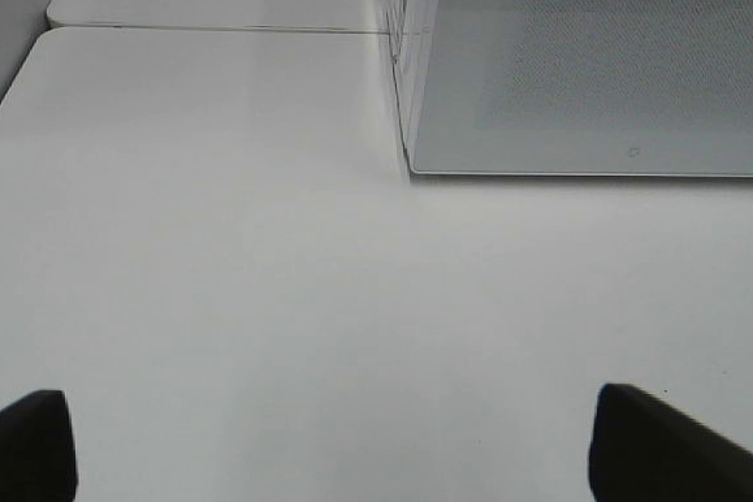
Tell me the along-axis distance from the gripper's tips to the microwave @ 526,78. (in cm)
38.5 centimeters
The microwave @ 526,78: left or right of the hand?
right
